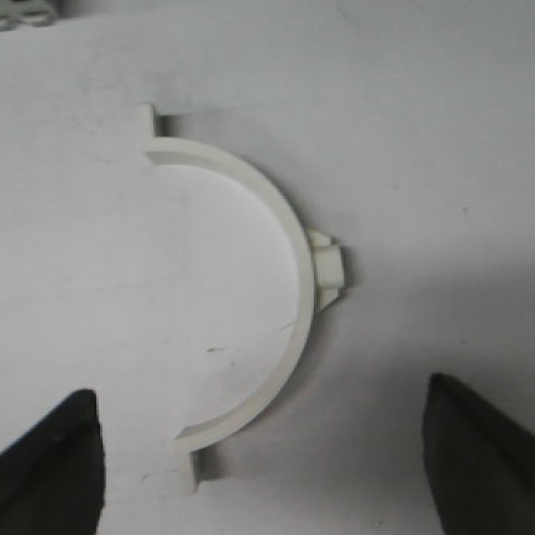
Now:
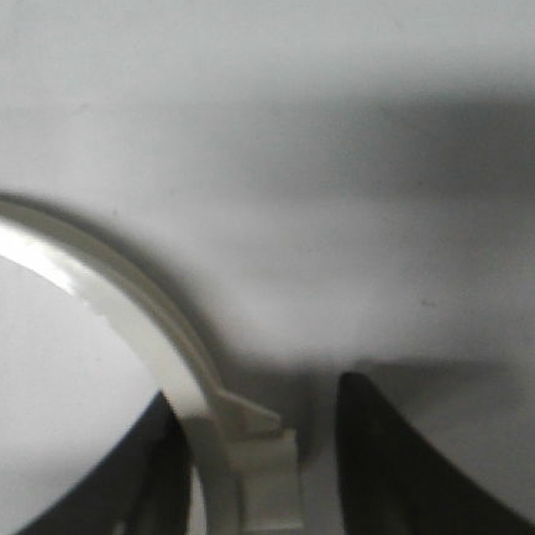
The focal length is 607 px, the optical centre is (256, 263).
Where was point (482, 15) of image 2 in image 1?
[395, 62]
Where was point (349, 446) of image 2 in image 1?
on the gripper
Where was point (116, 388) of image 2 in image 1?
[234, 245]
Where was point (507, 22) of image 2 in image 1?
[407, 64]
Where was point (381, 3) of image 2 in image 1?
[348, 60]
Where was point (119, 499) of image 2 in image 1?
on the gripper
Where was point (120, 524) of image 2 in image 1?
on the gripper
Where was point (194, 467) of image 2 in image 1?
on the gripper
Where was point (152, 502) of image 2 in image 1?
on the gripper
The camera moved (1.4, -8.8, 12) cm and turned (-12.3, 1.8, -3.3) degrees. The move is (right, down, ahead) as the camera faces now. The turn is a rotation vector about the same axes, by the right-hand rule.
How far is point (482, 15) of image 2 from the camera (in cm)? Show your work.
Same point in image 1: (395, 62)
Lens distortion: small
With the camera's turn undone = (395, 62) rotated by (12.3, -1.8, 3.3) degrees = (404, -85)
Parallax in y = -85 - 15 = -100 px
Pixels from centre = -85 - 263 = -348 px
Depth = (focal length * move down - pixels from centre * move ahead) / parallax = (607 * (-8.8) - (-348) * 12) / (-100) = (-5341.6 - (-4176)) / (-100) = -1165.6 / (-100) = 11.7 cm
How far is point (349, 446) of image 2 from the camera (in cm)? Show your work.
Same point in image 1: it moves with the camera, so can't triangulate
Depth ≈ 9.7 cm
